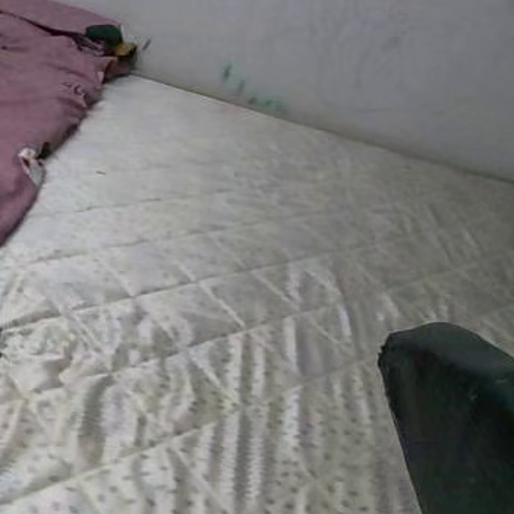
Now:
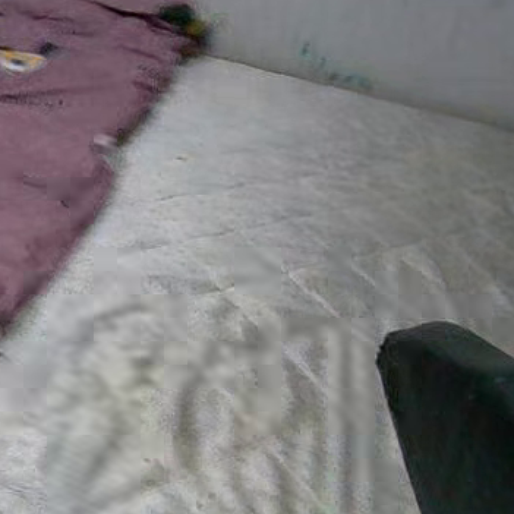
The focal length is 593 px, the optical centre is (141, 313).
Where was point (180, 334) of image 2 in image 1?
[91, 339]
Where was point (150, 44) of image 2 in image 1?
[77, 62]
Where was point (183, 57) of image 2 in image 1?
[110, 76]
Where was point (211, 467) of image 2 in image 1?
[114, 463]
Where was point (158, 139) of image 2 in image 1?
[81, 154]
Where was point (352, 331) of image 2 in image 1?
[254, 337]
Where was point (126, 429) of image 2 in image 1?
[34, 429]
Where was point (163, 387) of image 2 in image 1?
[72, 388]
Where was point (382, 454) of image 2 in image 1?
[275, 449]
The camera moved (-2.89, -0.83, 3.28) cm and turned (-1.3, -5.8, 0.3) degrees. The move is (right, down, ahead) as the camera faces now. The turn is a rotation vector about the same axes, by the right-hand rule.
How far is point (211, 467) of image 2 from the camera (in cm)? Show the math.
In image 1: (114, 463)
Lens distortion: small
Without the rotation = (114, 463) rotated by (1.3, 5.8, -0.3) degrees = (175, 449)
Shift in x = 175 - 211 = -36 px
Pixels from centre = 175 - 141 = 34 px
Depth = (focal length * move right - pixels from centre * move ahead) / shift = (593 * (-2.89) - 34 * 3.28) / (-36) = (-1713.77 - 111.52) / (-36) = -1825.29 / (-36) = 50.7 cm
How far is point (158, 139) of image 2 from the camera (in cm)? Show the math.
In image 1: (81, 154)
Lens distortion: small
Without the rotation = (81, 154) rotated by (1.3, 5.8, -0.3) degrees = (140, 141)
Shift in x = 140 - 158 = -18 px
Pixels from centre = 140 - 141 = -1 px
Depth = (focal length * move right - pixels from centre * move ahead) / shift = (593 * (-2.89) - (-1) * 3.28) / (-18) = (-1713.77 - (-3.28)) / (-18) = -1710.49 / (-18) = 95.0 cm
